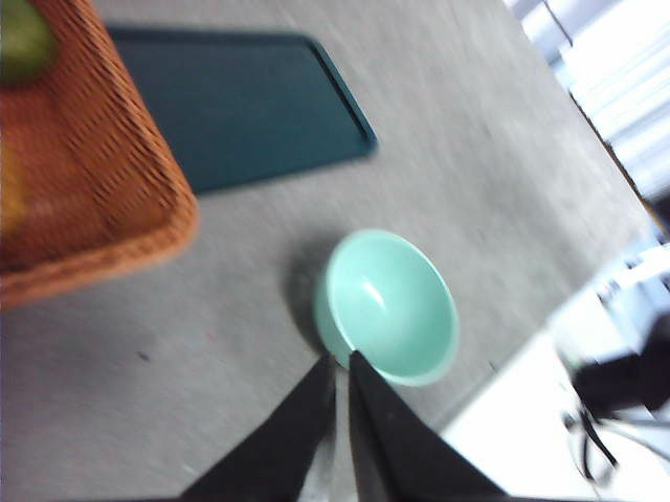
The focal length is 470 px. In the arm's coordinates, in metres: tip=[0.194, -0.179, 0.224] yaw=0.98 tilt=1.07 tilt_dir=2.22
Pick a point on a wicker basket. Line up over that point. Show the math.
Wicker basket: at (112, 209)
Spot straight below the gripper: (160, 489)
Offset right in the image ≈ -0.070 m
Offset up in the image ≈ 0.152 m
Image right, in the arm's axes = (cos(yaw), sin(yaw)) = (cos(0.98), sin(0.98)) = (0.557, 0.830)
Image up, in the arm's axes = (-sin(yaw), cos(yaw)) = (-0.830, 0.557)
Move = offset right × image right + offset up × image up = -0.070 × (0.557, 0.830) + 0.152 × (-0.830, 0.557) = (-0.165, 0.027) m
Goal = tip + move = (0.194, -0.179) + (-0.165, 0.027) = (0.029, -0.152) m
Length of the move = √((-0.165)² + 0.027²) = 0.167 m
Lined up before the move (within 0.02 m)? 0.167 ≥ 0.02, so no
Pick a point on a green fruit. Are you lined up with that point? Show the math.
Green fruit: at (26, 37)
Spot straight below the gripper: (160, 489)
Offset right in the image ≈ -0.144 m
Offset up in the image ≈ 0.220 m
Image right, in the arm's axes = (cos(yaw), sin(yaw)) = (cos(0.98), sin(0.98)) = (0.557, 0.830)
Image up, in the arm's axes = (-sin(yaw), cos(yaw)) = (-0.830, 0.557)
Move = offset right × image right + offset up × image up = -0.144 × (0.557, 0.830) + 0.220 × (-0.830, 0.557) = (-0.263, 0.003) m
Goal = tip + move = (0.194, -0.179) + (-0.263, 0.003) = (-0.069, -0.176) m
Length of the move = √((-0.263)² + 0.003²) = 0.263 m
Lined up (within 0.02 m)? 0.263 ≥ 0.02, so no
